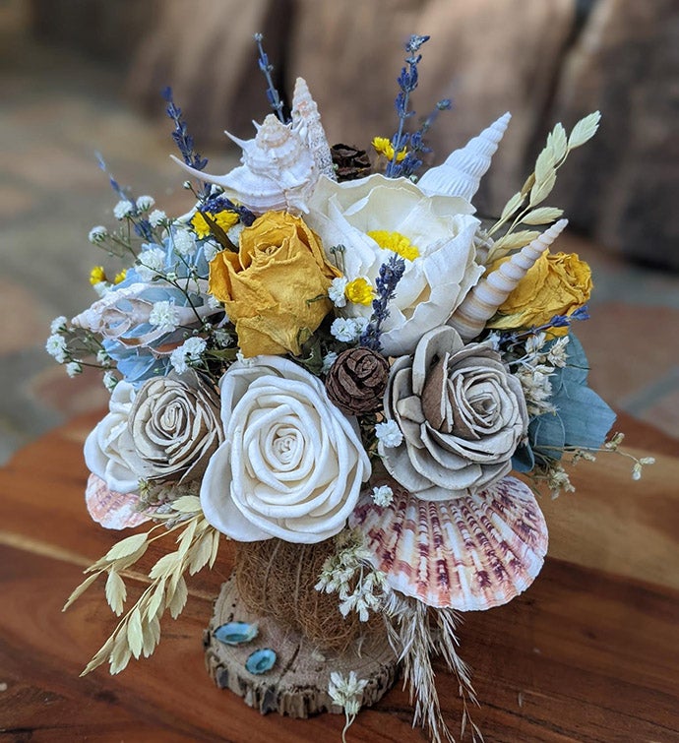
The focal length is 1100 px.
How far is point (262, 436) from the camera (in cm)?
40.1
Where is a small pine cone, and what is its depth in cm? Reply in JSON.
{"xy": [357, 381], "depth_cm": 38.8}
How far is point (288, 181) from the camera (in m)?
0.400
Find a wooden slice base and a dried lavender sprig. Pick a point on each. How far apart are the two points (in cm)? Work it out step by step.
Wooden slice base: at (291, 664), depth ≈ 47.0 cm
Dried lavender sprig: at (404, 102), depth ≈ 44.3 cm
Gap in the image plane ≈ 23.7 cm
Depth gap = 47.0 − 44.3 = 2.7 cm
Distance = √(gap in the image plane² + depth gap²) = √(23.7² + 2.7²) = 23.9 cm
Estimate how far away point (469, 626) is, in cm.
47.4
